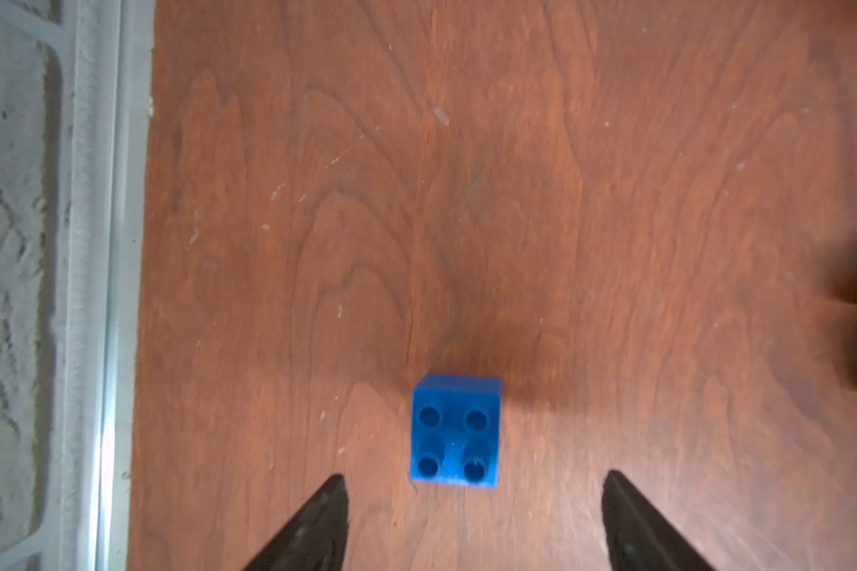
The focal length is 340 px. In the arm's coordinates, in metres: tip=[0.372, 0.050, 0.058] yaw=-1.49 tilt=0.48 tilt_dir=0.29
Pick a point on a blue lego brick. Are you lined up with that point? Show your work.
Blue lego brick: pixel (455, 430)
Going straight down, the gripper lands at: (485, 447)
Gap right in the image ≈ -0.011 m
Gap up in the image ≈ 0.005 m
Image right, in the arm's axes = (cos(yaw), sin(yaw)) = (cos(-1.49), sin(-1.49)) = (0.081, -0.997)
Image up, in the arm's axes = (-sin(yaw), cos(yaw)) = (0.997, 0.081)
Move = gap right × image right + gap up × image up = -0.011 × (0.081, -0.997) + 0.005 × (0.997, 0.081) = (0.004, 0.011) m
New position = tip + move = (0.372, 0.050) + (0.004, 0.011) = (0.376, 0.061) m
Distance to move = √(0.004² + 0.011²) = 0.012 m
Lined up (within 0.02 m)? 0.012 < 0.02, so yes
